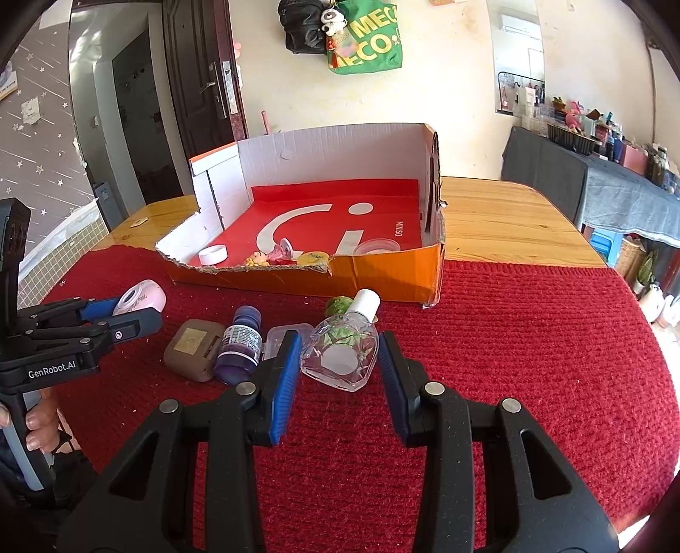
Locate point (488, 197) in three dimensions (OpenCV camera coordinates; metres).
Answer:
(0.226, -0.118, 0.359)

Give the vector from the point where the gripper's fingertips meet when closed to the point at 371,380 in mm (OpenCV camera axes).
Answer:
(15, 30, 23)

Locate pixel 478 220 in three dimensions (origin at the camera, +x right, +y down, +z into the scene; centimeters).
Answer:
(17.2, -6.6, 30.3)

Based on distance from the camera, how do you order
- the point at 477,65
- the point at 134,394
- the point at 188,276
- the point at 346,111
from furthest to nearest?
the point at 346,111
the point at 477,65
the point at 188,276
the point at 134,394

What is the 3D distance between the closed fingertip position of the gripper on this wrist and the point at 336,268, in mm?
59

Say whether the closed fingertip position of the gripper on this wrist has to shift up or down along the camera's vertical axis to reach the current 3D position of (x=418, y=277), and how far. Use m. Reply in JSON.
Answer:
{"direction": "up", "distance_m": 0.033}

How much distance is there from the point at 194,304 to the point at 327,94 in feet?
3.957

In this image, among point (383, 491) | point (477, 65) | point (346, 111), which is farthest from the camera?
point (346, 111)

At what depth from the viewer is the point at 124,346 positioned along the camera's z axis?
170 mm

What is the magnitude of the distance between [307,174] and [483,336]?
29.5 cm

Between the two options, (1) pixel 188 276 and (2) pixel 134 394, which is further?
(1) pixel 188 276

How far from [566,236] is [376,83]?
107.6 centimetres

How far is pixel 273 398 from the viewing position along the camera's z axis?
2.87 inches

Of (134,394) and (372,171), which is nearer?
(134,394)

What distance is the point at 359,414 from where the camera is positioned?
135mm

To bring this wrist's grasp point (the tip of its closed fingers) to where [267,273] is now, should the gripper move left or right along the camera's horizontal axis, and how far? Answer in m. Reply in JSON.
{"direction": "left", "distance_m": 0.059}

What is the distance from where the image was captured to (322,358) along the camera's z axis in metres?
0.115

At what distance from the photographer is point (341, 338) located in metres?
0.119

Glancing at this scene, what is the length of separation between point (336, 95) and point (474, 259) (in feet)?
3.770

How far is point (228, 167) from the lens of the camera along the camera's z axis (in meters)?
0.315

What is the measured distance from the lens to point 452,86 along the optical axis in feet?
2.856

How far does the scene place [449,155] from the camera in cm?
108.1

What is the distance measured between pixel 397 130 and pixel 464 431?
1.081 feet

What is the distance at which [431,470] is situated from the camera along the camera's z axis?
0.156ft

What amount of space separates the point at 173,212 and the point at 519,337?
56.1cm

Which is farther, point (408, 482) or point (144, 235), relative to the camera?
point (144, 235)

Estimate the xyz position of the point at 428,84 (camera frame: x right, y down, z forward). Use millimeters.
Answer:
(366, -829, 897)
